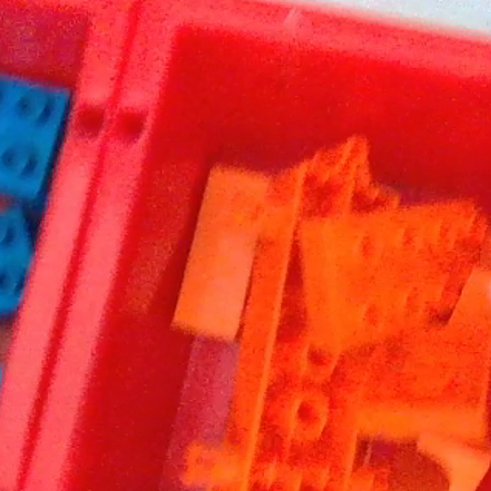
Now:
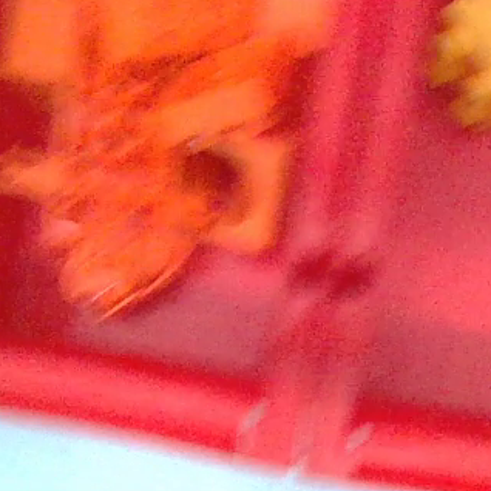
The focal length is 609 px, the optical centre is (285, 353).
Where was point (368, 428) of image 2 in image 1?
out of view
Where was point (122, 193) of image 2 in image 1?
[302, 478]
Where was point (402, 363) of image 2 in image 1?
out of view
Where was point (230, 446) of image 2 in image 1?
out of view
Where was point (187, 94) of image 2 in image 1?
[387, 392]
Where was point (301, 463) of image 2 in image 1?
out of view
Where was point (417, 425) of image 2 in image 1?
out of view
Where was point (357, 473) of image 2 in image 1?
out of view
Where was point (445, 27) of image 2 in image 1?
out of view
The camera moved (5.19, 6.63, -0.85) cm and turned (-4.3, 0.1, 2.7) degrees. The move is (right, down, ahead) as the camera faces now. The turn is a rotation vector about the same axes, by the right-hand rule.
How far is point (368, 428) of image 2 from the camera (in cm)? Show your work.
Same point in image 1: out of view, so can't triangulate
Depth by eye ≈ 16.4 cm
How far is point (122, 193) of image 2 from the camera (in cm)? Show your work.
Same point in image 1: (302, 478)
Lens distortion: small
With the camera's turn undone = (302, 478) rotated by (4.3, -0.1, -2.7) degrees = (305, 430)
Disparity in y = 430 - 193 = 237 px
Pixels from centre = 430 - 353 = 77 px
Depth = (focal length × move down - pixels from centre × move ahead) / disparity = (609 × 6.63 - 77 × (-0.85)) / 237 = (4037.67 - (-65.45)) / 237 = 4103.12 / 237 = 17.3 cm
